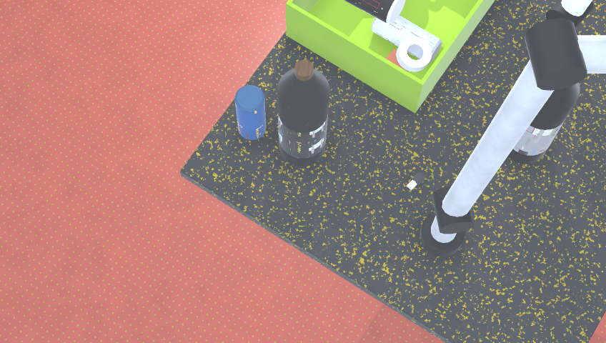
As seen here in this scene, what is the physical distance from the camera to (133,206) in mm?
2642

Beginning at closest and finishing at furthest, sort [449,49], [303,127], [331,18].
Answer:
[303,127]
[449,49]
[331,18]

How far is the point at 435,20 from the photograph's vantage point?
1.99 metres

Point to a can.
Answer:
(250, 112)

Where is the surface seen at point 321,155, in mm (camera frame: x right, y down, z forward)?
(34, -30, 1870)

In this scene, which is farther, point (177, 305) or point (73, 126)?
point (73, 126)

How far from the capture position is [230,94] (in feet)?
9.08

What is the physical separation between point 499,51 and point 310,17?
39.2 centimetres

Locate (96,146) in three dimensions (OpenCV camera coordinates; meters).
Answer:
(-0.559, -0.069, 2.705)

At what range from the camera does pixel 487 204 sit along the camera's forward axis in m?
1.85

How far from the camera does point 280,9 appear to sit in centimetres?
286.9

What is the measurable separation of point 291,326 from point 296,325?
1.3cm

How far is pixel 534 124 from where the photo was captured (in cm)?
172.9

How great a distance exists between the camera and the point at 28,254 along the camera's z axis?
2.59 metres

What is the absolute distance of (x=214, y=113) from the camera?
2.74m

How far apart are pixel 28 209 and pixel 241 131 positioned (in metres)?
0.99

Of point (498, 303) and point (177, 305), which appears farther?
point (177, 305)

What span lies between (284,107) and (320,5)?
1.334ft
